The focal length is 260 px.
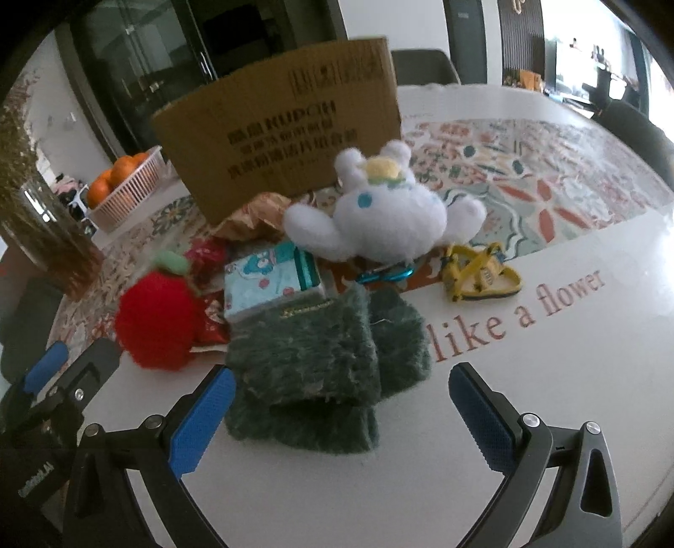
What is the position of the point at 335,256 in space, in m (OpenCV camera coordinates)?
(-0.004, -0.022, 0.170)

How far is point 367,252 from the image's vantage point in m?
0.166

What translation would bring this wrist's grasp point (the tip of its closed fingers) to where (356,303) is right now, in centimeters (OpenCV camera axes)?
(0.7, -3.0, 0.5)

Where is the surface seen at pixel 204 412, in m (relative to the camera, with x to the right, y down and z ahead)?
(-0.050, 0.045, 0.079)

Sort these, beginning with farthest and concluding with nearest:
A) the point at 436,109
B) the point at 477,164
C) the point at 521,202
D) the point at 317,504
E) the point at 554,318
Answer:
the point at 436,109 → the point at 477,164 → the point at 521,202 → the point at 554,318 → the point at 317,504

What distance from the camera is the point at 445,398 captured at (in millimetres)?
132

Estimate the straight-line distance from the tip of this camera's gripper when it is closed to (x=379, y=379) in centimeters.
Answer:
2.4

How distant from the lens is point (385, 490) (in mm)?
110

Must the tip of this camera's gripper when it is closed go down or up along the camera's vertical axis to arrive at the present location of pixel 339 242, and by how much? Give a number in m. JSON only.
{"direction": "up", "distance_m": 0.067}

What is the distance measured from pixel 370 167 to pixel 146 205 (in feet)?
1.616

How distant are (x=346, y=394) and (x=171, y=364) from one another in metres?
0.140

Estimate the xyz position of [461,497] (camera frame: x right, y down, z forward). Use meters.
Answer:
(0.066, 0.114, 0.097)

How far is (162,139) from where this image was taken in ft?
0.564

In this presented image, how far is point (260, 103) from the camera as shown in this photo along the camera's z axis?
17.5 centimetres

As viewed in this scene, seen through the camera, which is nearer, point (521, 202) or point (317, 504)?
point (317, 504)

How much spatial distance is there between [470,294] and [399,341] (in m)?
0.067

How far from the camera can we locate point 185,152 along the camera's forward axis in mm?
191

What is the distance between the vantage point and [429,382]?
14.0 centimetres

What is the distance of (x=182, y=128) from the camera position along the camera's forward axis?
17.1 cm

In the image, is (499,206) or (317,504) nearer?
(317,504)

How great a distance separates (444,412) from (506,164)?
0.955ft

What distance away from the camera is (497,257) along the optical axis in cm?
14.7

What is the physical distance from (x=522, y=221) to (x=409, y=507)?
24.1 centimetres

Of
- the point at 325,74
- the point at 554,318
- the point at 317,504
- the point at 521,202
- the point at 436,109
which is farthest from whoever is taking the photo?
the point at 436,109

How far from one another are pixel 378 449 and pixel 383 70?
0.936ft

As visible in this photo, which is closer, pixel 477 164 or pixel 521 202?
pixel 521 202

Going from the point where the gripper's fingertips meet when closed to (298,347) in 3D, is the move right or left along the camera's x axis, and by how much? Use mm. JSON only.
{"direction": "left", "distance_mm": 23}
